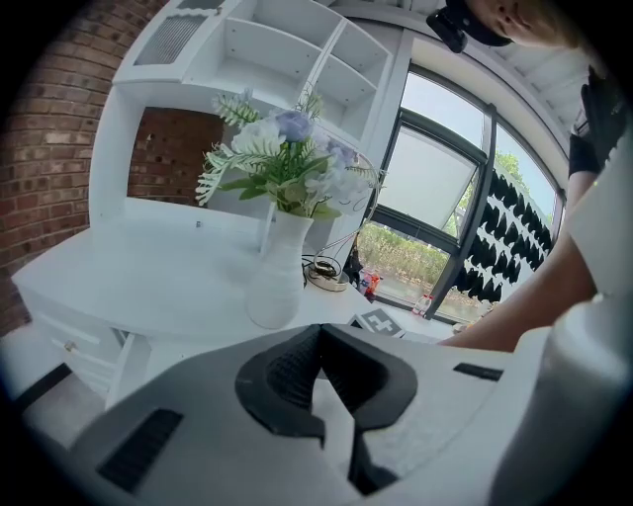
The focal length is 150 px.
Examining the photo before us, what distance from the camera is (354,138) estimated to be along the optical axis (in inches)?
19.99

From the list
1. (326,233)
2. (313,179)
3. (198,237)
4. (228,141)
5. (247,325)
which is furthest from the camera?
(228,141)

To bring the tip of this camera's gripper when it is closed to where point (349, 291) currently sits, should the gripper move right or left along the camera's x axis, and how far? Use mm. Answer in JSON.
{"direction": "right", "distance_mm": 98}

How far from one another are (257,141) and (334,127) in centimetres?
54.5

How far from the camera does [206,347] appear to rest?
171 millimetres

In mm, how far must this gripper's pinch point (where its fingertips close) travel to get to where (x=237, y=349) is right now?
67

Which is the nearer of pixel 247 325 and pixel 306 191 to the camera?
pixel 306 191

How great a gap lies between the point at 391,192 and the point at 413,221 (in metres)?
0.31

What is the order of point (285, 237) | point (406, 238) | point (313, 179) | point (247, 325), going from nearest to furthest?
point (313, 179)
point (285, 237)
point (247, 325)
point (406, 238)

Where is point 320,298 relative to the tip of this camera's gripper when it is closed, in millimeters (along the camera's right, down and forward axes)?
(1, 71, 280)

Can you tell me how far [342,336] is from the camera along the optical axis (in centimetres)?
8.6

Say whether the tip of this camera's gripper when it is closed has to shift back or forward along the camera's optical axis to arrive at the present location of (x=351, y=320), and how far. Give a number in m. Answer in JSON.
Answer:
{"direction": "forward", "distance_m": 0.102}

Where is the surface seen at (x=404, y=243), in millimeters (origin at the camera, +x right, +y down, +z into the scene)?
(739, -77, 1177)

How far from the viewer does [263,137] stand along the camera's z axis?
0.305 ft

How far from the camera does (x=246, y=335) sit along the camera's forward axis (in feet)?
0.72

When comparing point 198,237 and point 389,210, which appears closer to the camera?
point 198,237

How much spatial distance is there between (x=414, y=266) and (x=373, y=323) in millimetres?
1309

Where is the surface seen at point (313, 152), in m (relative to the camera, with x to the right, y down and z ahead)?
(-0.005, -0.103, 0.137)

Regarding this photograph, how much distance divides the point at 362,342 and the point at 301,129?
0.17 metres

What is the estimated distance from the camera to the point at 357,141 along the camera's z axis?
1.697 feet

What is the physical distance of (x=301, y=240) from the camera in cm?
22.1

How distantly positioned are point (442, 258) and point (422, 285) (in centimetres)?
31.8

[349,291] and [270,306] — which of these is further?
[349,291]

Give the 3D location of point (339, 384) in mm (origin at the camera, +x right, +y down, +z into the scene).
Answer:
(15, 90, 81)

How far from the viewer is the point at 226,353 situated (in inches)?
2.35

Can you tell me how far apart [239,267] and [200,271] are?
10.9 cm

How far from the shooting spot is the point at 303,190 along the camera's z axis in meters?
0.16
